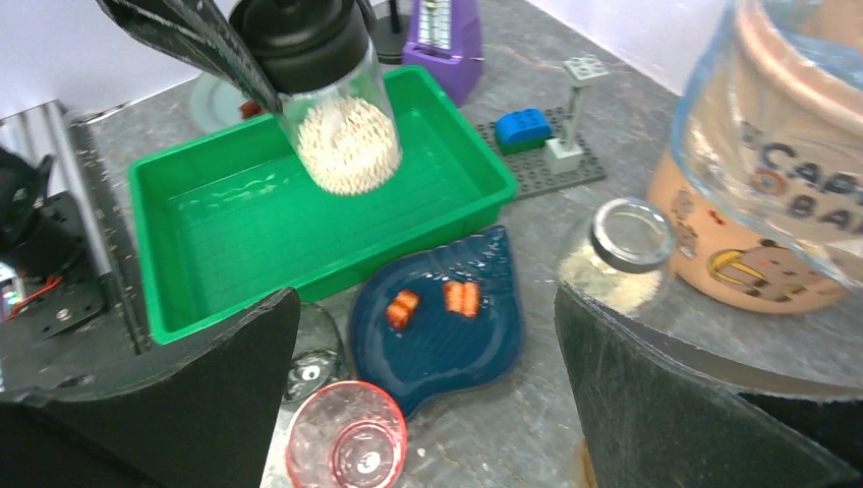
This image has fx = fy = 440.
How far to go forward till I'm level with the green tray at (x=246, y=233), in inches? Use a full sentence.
The green tray at (x=246, y=233) lies ahead of the gripper tips, along the gripper axis, by 9.9 inches.
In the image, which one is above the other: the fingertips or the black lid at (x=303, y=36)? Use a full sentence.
The black lid at (x=303, y=36) appears above the fingertips in the image.
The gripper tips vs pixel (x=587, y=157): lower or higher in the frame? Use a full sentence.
In the frame, the gripper tips appear lower than pixel (x=587, y=157).
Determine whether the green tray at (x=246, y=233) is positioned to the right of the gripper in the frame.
no
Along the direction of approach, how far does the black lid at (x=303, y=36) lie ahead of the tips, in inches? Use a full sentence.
To be level with the black lid at (x=303, y=36), the gripper must still advance 4.2 inches.
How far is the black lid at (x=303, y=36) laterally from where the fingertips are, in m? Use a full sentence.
The lateral shift required before the jaws line up with the black lid at (x=303, y=36) is 0.052 metres to the left.
